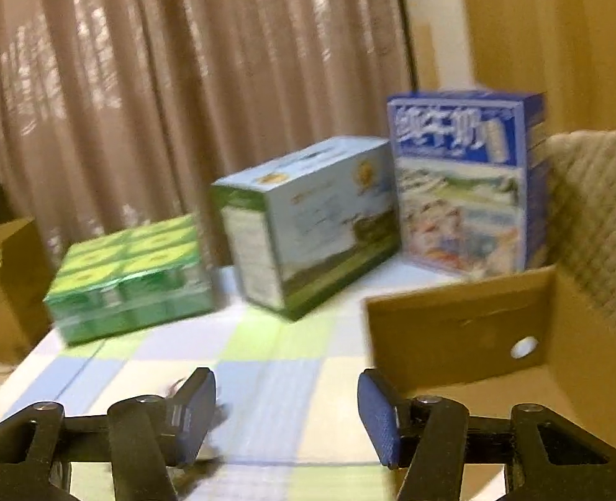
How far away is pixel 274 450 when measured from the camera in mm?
457

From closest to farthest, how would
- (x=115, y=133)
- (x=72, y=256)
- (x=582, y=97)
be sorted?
(x=582, y=97), (x=72, y=256), (x=115, y=133)

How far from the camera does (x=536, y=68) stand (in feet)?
2.15

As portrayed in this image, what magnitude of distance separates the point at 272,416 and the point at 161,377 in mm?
184

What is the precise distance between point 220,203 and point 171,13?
1114mm

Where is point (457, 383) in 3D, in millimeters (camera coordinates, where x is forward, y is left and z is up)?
(494, -171, -148)

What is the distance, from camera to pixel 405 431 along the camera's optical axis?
3.67 inches

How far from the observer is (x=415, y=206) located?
728 mm

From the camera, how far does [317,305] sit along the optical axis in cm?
71.0

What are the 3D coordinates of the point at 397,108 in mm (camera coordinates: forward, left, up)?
(675, -136, 215)

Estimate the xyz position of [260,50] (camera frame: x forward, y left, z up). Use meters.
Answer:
(1.483, 0.156, 0.685)

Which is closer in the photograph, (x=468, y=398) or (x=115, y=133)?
(x=468, y=398)

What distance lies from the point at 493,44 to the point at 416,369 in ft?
1.71

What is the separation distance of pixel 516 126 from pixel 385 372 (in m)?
0.35

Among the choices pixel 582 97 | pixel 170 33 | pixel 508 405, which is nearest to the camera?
pixel 508 405

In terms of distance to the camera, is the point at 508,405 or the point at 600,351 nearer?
the point at 600,351

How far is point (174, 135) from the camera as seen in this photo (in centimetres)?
155.7

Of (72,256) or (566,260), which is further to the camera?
(72,256)

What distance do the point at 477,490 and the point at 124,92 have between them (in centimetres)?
169.7

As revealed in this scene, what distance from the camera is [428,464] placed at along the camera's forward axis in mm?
70

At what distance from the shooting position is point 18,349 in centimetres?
120.9

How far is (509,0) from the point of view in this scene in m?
0.62

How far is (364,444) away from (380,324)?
126 mm
